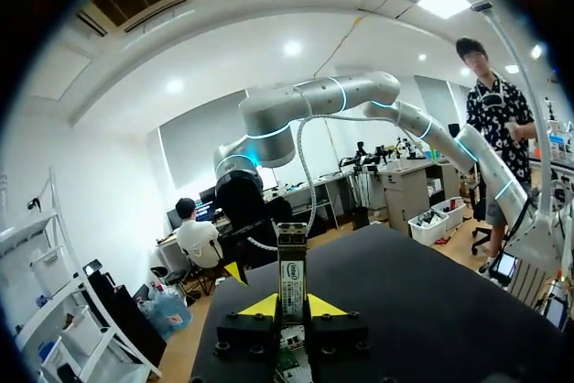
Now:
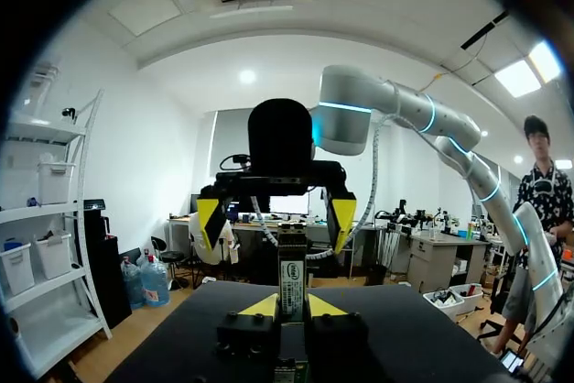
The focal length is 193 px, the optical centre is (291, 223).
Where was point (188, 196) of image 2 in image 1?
[165, 216]
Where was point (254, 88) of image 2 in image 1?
[185, 94]
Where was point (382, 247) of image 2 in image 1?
[356, 190]
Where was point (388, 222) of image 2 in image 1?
[353, 166]
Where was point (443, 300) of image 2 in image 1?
[428, 221]
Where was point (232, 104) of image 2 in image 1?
[169, 116]
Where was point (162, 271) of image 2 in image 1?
[174, 294]
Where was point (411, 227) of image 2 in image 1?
[376, 164]
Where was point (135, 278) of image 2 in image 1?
[155, 311]
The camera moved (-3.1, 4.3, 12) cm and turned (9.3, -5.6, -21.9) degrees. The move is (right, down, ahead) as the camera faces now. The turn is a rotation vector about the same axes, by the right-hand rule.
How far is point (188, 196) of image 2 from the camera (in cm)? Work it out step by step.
In image 1: (165, 216)
Lens distortion: too large to triangulate
Estimated depth ≈ 288.6 cm
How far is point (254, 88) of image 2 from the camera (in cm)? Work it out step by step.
In image 1: (185, 94)
Lens distortion: too large to triangulate
Estimated depth ≈ 216.3 cm
